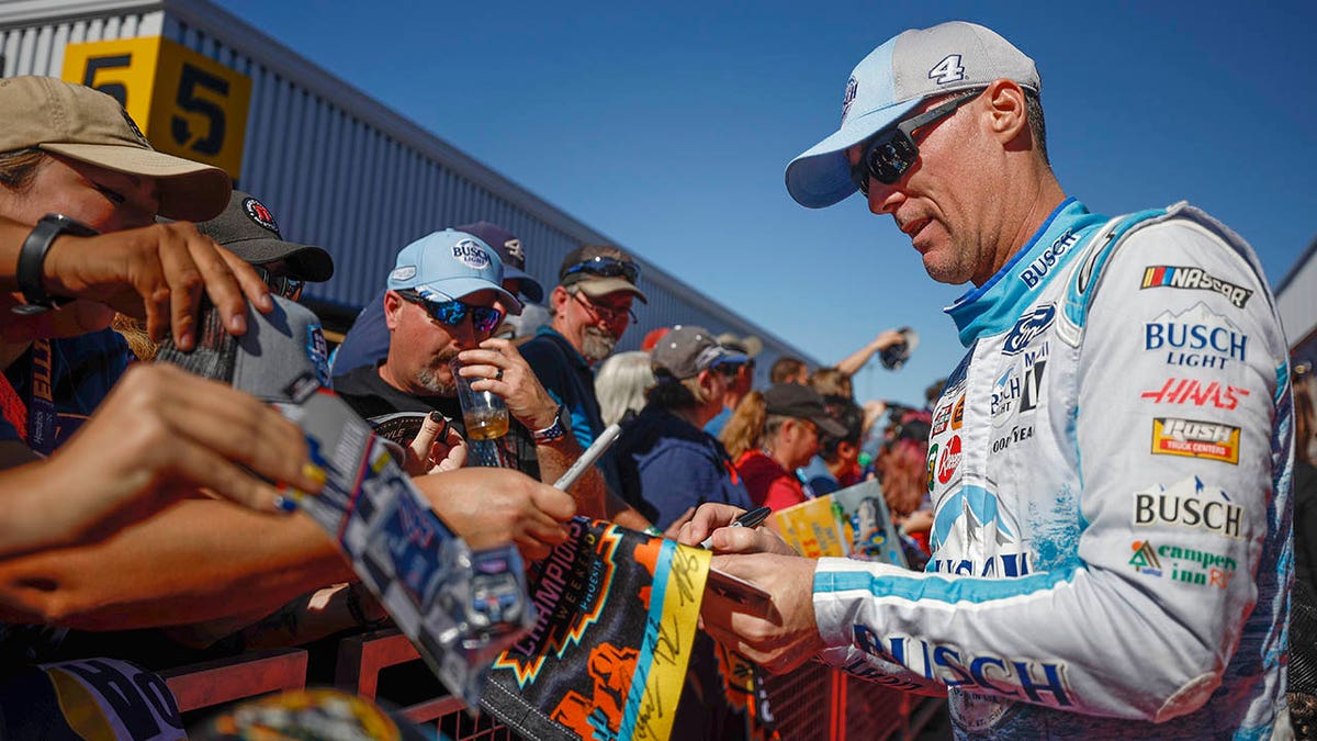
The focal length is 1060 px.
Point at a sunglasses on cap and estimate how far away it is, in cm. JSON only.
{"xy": [898, 146], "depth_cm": 102.0}
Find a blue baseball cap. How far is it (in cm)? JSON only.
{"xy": [902, 92], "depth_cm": 100.7}
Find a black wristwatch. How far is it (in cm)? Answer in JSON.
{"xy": [38, 260], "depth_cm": 69.2}
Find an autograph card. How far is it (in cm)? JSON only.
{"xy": [411, 549], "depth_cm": 60.9}
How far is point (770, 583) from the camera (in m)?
0.894
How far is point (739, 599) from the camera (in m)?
0.894
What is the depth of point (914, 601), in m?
0.835
